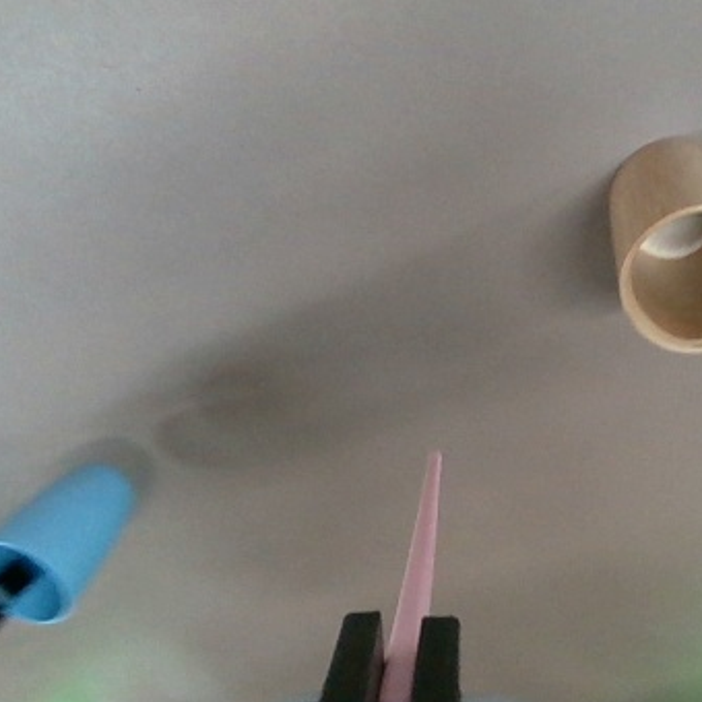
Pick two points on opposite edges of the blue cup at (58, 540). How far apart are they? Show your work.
Real span ~ 7.2 cm
Opposite edges: (31, 503), (88, 581)
Apparent span = sqrt((88 - 31)**2 + (581 - 503)**2) = 97 px
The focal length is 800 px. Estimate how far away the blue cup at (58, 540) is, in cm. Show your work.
Distance = focal length * real span / apparent span = 800 * 7.2 / 97 = 59.4 cm
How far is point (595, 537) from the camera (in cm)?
66.8
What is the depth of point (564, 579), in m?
0.697
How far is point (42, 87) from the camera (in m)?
0.520
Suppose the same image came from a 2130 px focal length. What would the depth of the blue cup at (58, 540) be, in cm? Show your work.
Distance = focal length * real span / apparent span = 2130 * 7.2 / 97 = 158.1 cm
